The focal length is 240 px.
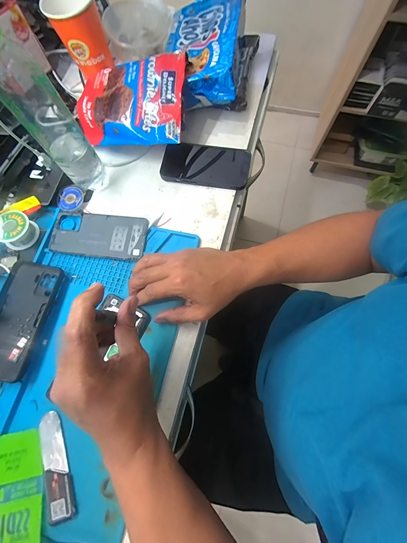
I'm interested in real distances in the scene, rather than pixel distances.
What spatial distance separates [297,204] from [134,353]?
1.412 m

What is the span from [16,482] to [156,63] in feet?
2.029

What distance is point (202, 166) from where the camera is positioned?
1.380ft

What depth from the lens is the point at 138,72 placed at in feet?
1.281

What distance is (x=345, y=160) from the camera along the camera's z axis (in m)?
1.115

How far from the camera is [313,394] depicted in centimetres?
28.8

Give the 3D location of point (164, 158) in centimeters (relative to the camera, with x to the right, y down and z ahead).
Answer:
(-6.9, -19.7, 41.6)

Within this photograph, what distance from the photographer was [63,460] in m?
0.301

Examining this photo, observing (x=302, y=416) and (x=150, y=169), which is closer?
(x=302, y=416)

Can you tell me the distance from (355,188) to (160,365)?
1.360 meters

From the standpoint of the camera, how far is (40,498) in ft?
0.946

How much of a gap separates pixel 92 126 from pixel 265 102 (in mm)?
333

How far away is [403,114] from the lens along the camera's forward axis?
82.1cm

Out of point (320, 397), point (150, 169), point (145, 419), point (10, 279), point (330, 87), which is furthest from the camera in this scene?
point (330, 87)

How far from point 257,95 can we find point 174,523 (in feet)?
2.037

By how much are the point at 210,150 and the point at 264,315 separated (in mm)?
346

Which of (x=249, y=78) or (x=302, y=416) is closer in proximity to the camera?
(x=302, y=416)

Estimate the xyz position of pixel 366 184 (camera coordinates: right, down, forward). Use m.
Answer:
(0.832, -0.443, 1.212)

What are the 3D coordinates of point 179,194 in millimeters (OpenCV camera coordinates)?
(-40, -132, 405)

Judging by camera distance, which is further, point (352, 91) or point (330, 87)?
point (330, 87)

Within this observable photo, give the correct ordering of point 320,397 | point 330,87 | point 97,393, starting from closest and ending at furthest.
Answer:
1. point 97,393
2. point 320,397
3. point 330,87

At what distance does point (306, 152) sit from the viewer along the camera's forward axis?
1.310m

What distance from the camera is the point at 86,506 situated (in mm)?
289
